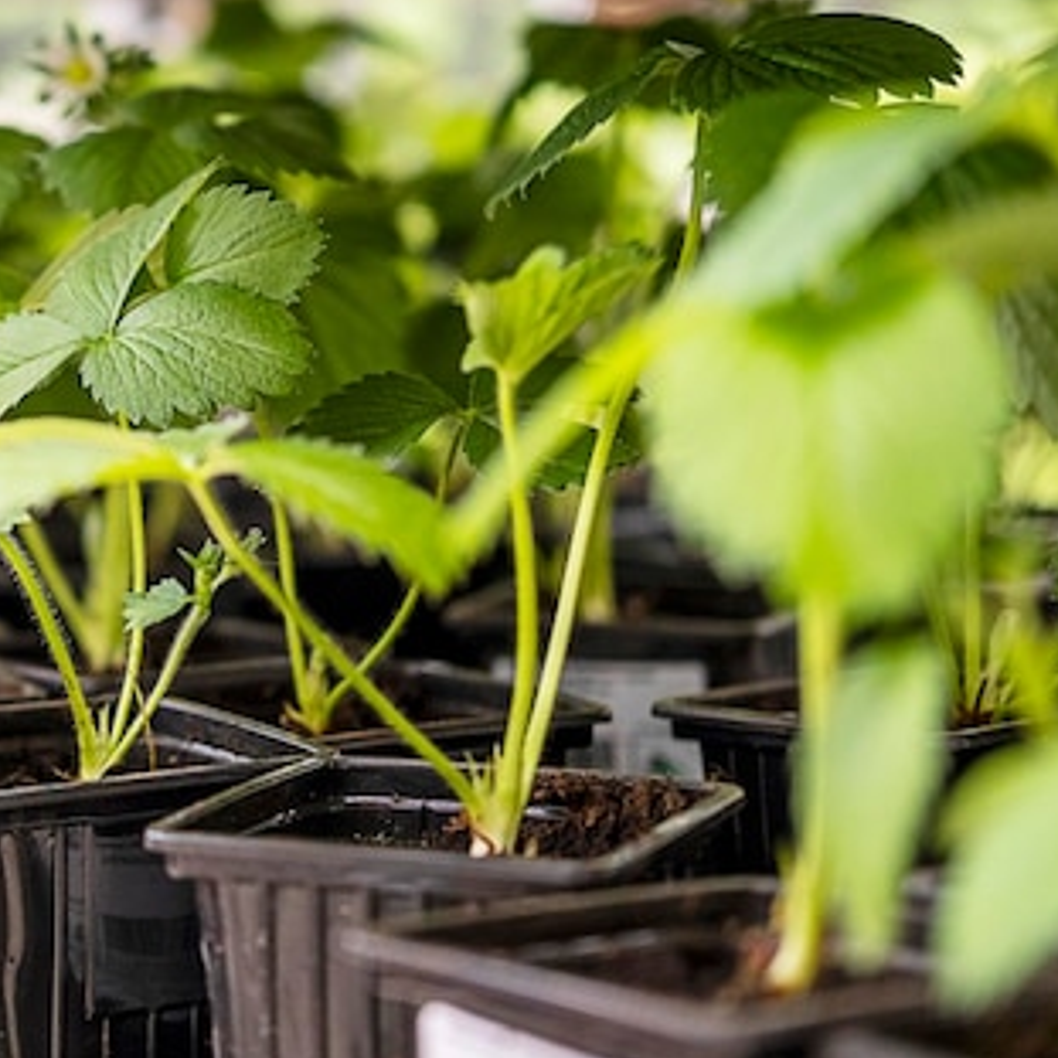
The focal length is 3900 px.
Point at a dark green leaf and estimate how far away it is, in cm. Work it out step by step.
Position in the image: (195, 355)
Endpoints: (83, 375), (301, 335)
Size in the image = √((301 − 83)² + (375 − 335)²) = 222 px
Actual size ≈ 4.0 cm
Distance = focal length × actual size ÷ size in the image = 3900 × 4.0 ÷ 222 = 70.3 cm
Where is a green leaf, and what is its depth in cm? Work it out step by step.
Position in the image: (831, 433)
Endpoints: (658, 474), (1005, 396)
Size in the image = √((1005 − 658)² + (474 − 396)²) = 356 px
Actual size ≈ 4.9 cm
Distance = focal length × actual size ÷ size in the image = 3900 × 4.9 ÷ 356 = 53.7 cm
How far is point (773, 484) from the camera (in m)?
0.54
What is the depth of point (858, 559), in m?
0.53
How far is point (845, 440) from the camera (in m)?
0.54
